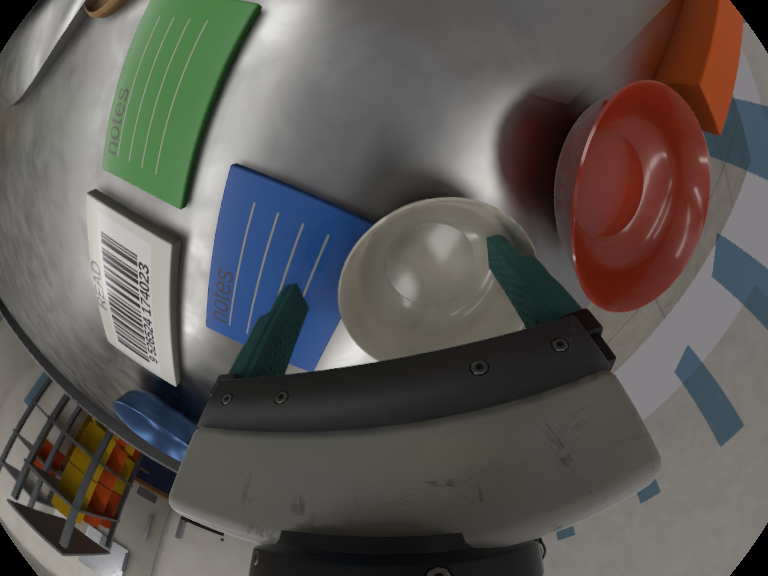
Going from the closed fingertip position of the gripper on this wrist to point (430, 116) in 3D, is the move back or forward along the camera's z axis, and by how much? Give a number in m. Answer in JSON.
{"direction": "back", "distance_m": 0.021}

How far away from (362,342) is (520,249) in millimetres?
103

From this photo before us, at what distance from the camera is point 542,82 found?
0.369 feet

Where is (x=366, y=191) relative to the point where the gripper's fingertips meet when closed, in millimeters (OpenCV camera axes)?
(-15, -51, 4)

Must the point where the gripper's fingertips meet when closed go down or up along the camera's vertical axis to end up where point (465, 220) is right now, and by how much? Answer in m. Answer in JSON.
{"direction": "up", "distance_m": 0.033}

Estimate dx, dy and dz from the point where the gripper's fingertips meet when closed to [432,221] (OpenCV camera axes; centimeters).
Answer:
(2.5, -3.2, 0.6)

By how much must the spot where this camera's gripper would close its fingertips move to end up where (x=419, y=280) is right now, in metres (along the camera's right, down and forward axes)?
(0.019, 0.003, 0.028)

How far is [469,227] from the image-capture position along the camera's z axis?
6.18 inches

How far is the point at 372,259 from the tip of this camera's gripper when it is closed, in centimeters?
2.0

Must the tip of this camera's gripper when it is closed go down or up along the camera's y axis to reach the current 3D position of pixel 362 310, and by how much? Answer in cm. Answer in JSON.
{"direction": "down", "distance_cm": 2.1}

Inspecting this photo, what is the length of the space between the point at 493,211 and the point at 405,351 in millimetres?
103

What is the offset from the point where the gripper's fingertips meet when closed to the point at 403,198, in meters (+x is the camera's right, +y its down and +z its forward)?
(0.007, -0.047, 0.006)

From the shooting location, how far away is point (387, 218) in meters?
0.114

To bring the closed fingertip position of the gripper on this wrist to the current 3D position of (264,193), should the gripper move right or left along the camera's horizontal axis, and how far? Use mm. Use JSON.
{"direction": "left", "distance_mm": 78}

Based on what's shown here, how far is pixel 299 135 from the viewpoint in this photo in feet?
0.451

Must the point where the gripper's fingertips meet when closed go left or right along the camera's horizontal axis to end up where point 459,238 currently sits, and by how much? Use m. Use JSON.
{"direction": "right", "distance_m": 0.043}

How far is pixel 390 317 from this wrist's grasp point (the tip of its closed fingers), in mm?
41

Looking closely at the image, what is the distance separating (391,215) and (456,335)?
104mm

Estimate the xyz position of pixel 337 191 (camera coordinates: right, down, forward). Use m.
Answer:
(-0.028, -0.059, 0.157)

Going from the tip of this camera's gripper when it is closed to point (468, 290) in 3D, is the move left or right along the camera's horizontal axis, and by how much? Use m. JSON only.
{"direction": "right", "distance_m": 0.054}
